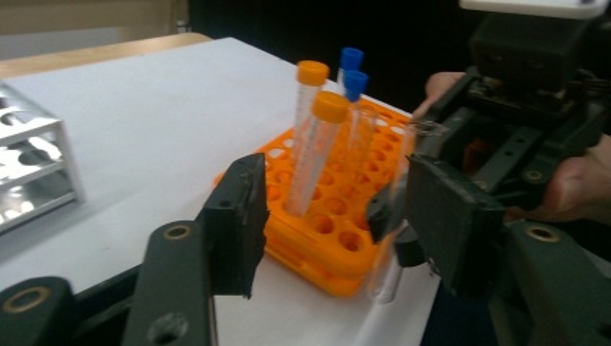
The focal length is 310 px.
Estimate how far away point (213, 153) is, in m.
0.33
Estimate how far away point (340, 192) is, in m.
0.25
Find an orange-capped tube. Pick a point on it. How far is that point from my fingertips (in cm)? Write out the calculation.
Where the fingertips would meet: at (333, 178), depth: about 11.2 cm
Orange-capped tube: at (329, 107), depth: about 17.1 cm
Forward = object depth - fingertip depth = 17.1 - 11.2 = 5.9 cm
Right of the fingertips: about 0.3 cm
Down from the fingertips: about -3.8 cm
Straight-line distance = sqrt(forward^2 + right^2 + down^2) = sqrt(5.9^2 + 0.3^2 + (-3.8)^2) = 7.0 cm
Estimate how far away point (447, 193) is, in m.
0.08
